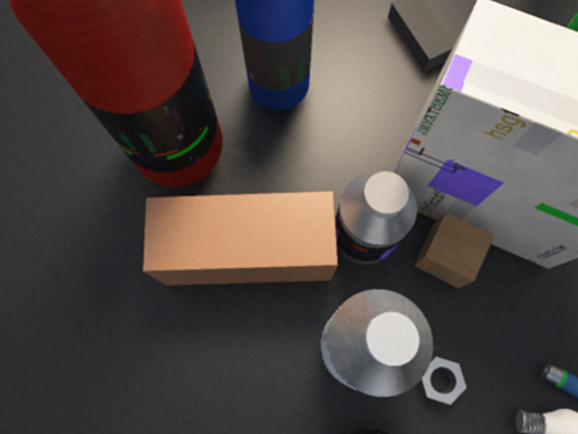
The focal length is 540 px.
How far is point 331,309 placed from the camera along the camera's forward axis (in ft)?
1.536

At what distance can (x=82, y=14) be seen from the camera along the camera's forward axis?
26.1 centimetres

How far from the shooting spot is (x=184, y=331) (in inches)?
18.27

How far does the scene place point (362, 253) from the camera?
0.435 m

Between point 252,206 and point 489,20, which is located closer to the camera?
point 489,20

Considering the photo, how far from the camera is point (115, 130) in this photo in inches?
15.07

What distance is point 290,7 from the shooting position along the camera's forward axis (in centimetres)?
37.5

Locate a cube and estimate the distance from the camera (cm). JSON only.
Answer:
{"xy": [454, 251], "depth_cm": 43.8}

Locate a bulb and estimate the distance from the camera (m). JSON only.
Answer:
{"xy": [557, 429], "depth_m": 0.417}

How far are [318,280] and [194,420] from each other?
0.155m

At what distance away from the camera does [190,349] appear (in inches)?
18.11

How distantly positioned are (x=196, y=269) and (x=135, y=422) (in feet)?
0.492

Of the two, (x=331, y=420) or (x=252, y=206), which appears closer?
(x=252, y=206)

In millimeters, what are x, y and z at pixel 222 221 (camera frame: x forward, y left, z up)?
(409, 50, -4)

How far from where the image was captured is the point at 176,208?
1.351ft

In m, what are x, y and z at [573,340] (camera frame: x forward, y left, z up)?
(0.460, -0.237, -0.103)

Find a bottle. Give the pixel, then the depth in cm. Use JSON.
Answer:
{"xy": [373, 216], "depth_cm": 38.1}

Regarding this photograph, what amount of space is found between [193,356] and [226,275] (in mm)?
84

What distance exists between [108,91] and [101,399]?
26.7 centimetres

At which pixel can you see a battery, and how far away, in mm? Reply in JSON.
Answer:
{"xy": [576, 386], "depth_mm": 437}

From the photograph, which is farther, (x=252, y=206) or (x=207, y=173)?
(x=207, y=173)
